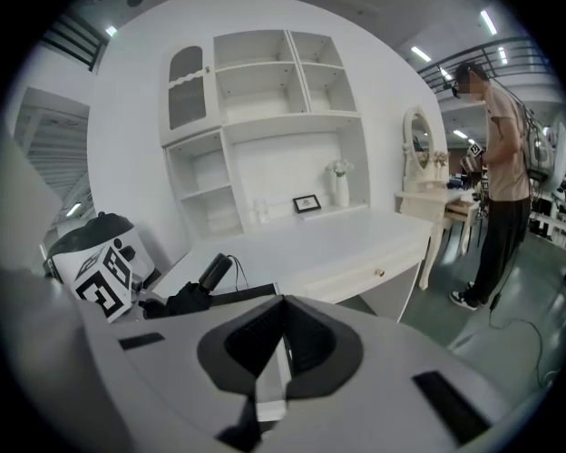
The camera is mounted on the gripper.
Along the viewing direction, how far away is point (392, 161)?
Maybe 90.7 cm.

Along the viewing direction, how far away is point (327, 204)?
Maybe 88.4 cm.

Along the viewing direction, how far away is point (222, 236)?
Maybe 66.6 cm.

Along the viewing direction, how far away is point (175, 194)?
Maybe 52.2 cm.

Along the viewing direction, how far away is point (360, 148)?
Maybe 63.8 cm.

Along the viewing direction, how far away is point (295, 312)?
Maybe 8.6 cm.

